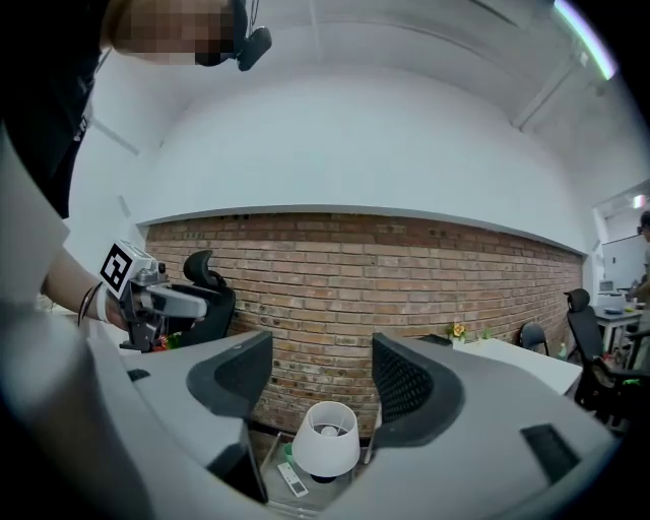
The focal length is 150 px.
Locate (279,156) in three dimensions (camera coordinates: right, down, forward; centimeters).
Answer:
(-23.7, -55.8, 73.6)

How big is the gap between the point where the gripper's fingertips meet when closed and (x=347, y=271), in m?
0.677

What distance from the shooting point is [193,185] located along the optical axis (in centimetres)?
79.6

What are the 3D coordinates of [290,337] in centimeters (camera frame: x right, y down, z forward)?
(-17.0, 41.0, 75.2)

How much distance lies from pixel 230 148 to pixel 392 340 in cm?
123.2

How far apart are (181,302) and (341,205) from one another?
2.174ft

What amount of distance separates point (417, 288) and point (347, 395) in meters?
0.689

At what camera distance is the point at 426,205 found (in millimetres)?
630

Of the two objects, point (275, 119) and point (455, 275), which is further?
point (275, 119)

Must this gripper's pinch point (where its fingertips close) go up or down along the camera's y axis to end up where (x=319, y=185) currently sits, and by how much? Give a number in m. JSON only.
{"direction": "up", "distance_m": 0.404}

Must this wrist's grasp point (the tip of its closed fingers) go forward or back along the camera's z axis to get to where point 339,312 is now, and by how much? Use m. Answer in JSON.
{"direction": "forward", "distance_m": 0.640}

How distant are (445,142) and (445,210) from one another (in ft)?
1.666

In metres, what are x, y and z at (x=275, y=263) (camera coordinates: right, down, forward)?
(-0.258, 0.022, 0.818)

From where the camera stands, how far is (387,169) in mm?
671

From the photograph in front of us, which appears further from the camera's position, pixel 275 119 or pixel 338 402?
pixel 275 119

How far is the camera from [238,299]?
81.3 cm

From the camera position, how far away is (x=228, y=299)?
0.629 metres

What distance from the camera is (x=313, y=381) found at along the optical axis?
2.322 ft

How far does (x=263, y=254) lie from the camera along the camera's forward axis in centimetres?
83.3

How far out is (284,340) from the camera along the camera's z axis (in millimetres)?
754

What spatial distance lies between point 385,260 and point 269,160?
818mm

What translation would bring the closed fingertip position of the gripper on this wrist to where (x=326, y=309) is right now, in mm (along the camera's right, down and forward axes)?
(23, 197, 649)

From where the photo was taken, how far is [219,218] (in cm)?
90.7

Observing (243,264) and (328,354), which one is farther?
(243,264)

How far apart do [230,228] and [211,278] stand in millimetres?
401
